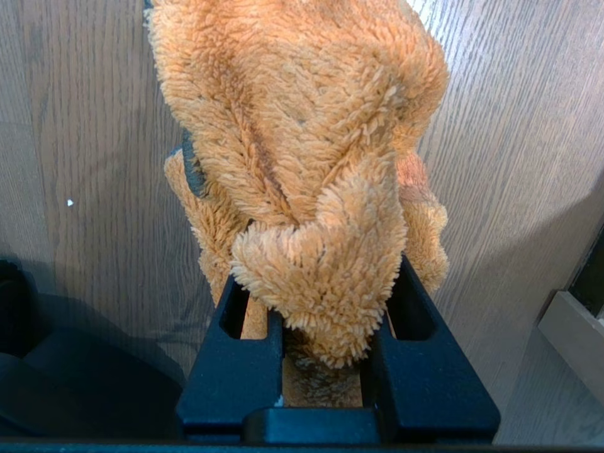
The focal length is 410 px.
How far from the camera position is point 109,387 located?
0.411 metres

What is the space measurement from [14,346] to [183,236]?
0.779ft

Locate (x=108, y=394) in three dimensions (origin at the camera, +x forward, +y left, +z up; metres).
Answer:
(0.403, 0.200, -0.173)

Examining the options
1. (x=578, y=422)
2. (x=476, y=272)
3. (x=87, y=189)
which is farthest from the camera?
(x=578, y=422)

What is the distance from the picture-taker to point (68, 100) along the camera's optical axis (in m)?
0.393

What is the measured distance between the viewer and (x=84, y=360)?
0.419 meters

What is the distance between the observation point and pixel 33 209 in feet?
1.443

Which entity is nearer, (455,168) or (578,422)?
(455,168)

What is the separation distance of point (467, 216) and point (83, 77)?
17.08 inches

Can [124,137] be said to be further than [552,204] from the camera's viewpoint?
No

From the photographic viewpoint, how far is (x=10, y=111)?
39.5cm

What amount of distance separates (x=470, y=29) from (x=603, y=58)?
141 mm

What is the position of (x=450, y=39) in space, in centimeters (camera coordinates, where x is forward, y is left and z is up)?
(39.1, -14.1, 17.9)

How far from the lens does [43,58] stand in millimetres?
376

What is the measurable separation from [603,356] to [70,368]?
1.793 feet

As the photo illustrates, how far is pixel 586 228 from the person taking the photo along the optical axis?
19.36 inches

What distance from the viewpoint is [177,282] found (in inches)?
19.04

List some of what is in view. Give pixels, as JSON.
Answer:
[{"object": "fuzzy orange cloth", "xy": [306, 145]}]
